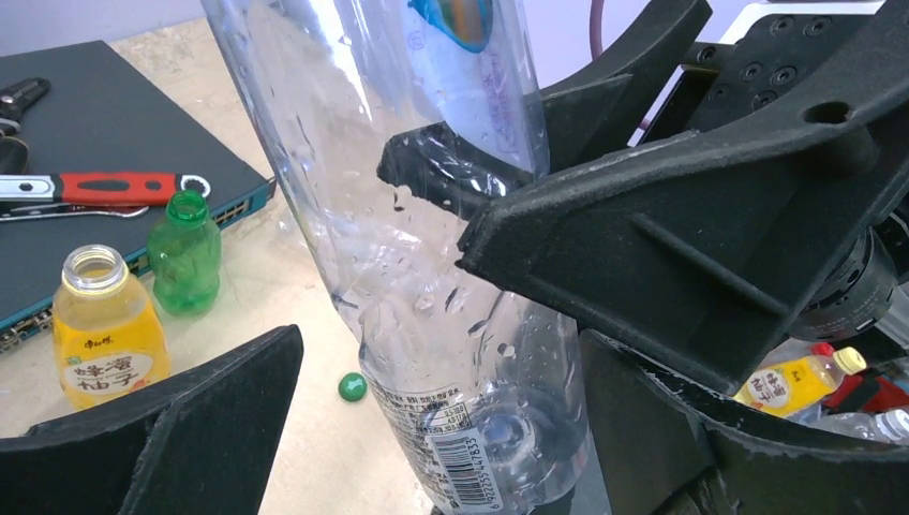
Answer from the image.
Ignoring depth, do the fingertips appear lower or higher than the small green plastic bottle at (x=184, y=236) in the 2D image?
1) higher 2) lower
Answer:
2
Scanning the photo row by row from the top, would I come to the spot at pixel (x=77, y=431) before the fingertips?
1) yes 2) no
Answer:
2
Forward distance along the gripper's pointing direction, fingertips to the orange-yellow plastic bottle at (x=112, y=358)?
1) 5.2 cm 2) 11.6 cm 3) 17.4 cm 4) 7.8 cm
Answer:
4
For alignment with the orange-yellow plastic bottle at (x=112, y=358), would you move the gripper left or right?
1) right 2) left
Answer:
2
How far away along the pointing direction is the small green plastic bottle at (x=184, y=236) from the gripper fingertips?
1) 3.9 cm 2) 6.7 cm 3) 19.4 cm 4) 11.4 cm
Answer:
3
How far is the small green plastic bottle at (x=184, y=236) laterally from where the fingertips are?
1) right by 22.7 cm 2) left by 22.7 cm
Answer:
2
